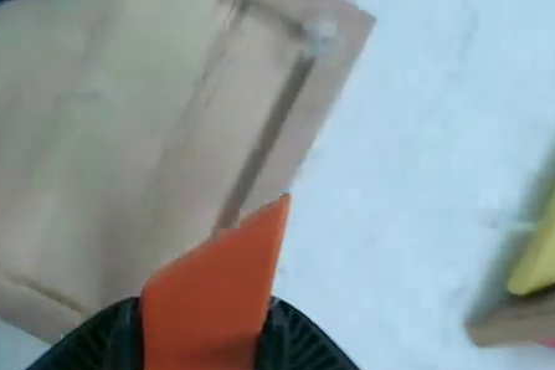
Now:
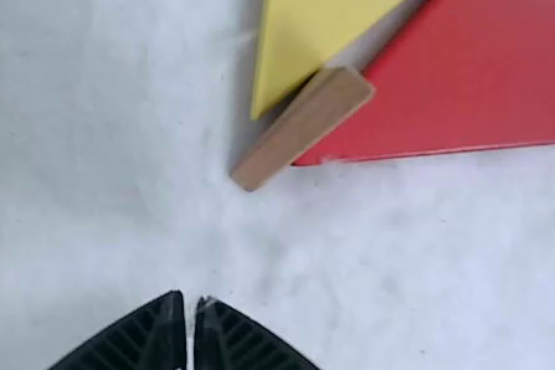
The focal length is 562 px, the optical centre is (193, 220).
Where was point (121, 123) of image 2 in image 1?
[395, 256]
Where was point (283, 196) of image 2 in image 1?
[504, 358]
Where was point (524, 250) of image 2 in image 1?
out of view
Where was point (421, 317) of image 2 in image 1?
out of view
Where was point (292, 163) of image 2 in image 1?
[538, 341]
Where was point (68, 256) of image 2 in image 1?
hidden
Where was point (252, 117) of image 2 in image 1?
[516, 290]
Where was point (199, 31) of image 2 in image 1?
[488, 207]
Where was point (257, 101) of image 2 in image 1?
[526, 279]
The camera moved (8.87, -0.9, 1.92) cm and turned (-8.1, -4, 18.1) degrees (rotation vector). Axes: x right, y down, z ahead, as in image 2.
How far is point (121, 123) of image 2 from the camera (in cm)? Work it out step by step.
Same point in image 1: (395, 256)
Lens distortion: small
With the camera's turn undone = (395, 256) rotated by (8.1, 4, -18.1) degrees = (431, 104)
Disparity in x = 431 − 121 = 310 px
Pixels from centre = 431 − 193 = 238 px
Depth = (focal length × move right − pixels from centre × move ahead) / disparity = (562 × 8.87 − 238 × 1.92) / 310 = (4984.94 − 456.96) / 310 = 4527.98 / 310 = 14.6 cm
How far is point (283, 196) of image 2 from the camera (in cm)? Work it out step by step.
Same point in image 1: (504, 358)
Lens distortion: small
With the camera's turn undone = (504, 358) rotated by (8.1, 4, -18.1) degrees = (569, 170)
Disparity in x = 569 − 283 = 286 px
Pixels from centre = 569 − 193 = 376 px
Depth = (focal length × move right − pixels from centre × move ahead) / disparity = (562 × 8.87 − 376 × 1.92) / 286 = (4984.94 − 721.92) / 286 = 4263.02 / 286 = 14.9 cm
